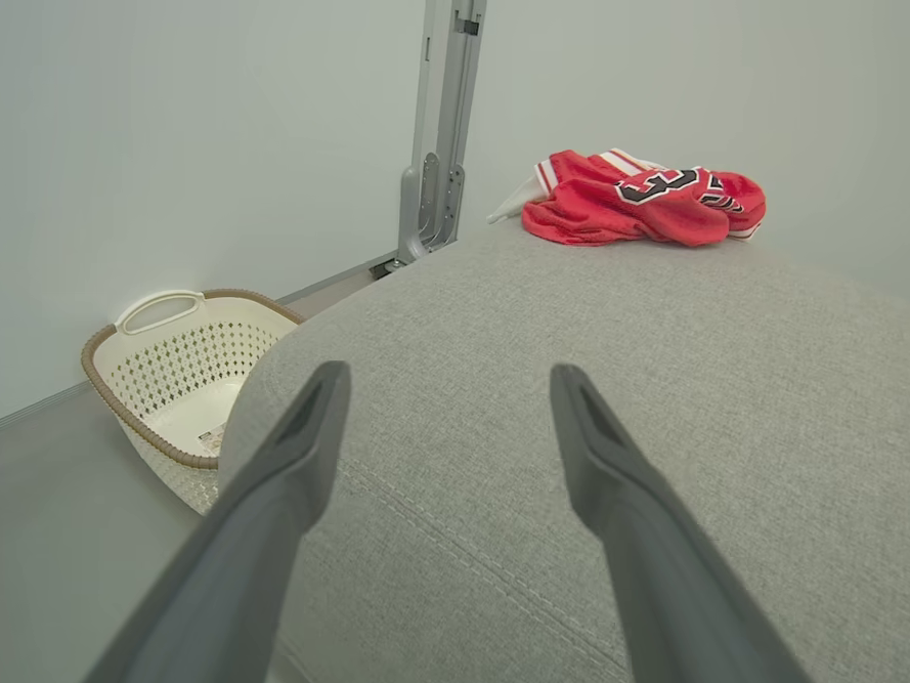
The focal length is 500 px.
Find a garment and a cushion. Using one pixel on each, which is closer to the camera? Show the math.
Garment: pixel (601, 198), depth: about 46.7 cm
Cushion: pixel (865, 438), depth: about 27.3 cm
Compare the depths: 27.3 < 46.7
Closer: cushion
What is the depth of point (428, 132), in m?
0.963
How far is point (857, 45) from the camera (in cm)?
61.2
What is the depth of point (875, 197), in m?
0.664
